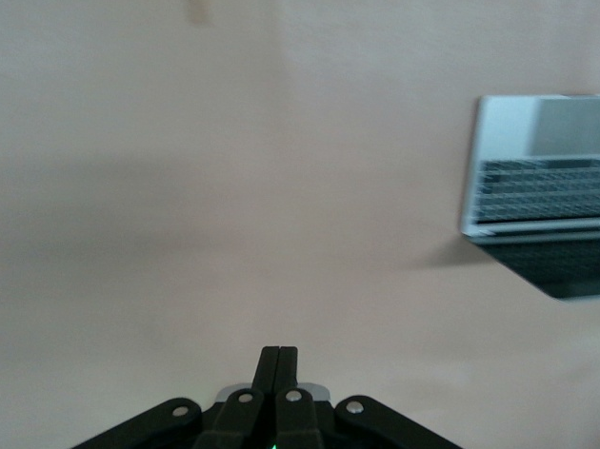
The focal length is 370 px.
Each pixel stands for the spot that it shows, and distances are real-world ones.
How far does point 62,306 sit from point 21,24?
1.214 ft

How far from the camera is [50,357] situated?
0.569m

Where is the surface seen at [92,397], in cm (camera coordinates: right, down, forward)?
(-34.1, 28.5, 60.2)

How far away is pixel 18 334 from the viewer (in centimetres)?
55.0

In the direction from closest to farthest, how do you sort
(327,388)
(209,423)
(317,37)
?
1. (209,423)
2. (317,37)
3. (327,388)

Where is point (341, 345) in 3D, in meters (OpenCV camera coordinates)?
(0.071, 0.208, 0.629)

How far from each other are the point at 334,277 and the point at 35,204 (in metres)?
0.428

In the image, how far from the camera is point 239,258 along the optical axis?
548 mm

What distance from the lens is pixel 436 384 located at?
688 millimetres

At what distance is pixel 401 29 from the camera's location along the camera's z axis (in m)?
0.463

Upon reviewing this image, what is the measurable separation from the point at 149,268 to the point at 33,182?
18.3 centimetres

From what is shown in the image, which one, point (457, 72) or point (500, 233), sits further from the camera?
point (500, 233)

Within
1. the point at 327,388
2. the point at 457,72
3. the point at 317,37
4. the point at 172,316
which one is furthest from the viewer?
the point at 327,388

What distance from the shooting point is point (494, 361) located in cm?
68.4

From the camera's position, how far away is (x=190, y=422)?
10.6 centimetres

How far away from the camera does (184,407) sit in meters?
0.109

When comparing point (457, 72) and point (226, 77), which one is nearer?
point (226, 77)

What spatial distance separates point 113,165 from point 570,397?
3.118ft

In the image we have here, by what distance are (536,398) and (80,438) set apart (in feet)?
2.844

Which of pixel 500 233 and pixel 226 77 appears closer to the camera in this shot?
pixel 226 77

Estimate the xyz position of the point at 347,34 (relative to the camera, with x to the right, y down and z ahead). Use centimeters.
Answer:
(5.9, -23.6, 45.9)

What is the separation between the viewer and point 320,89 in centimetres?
47.8

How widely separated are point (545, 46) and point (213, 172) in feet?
1.568
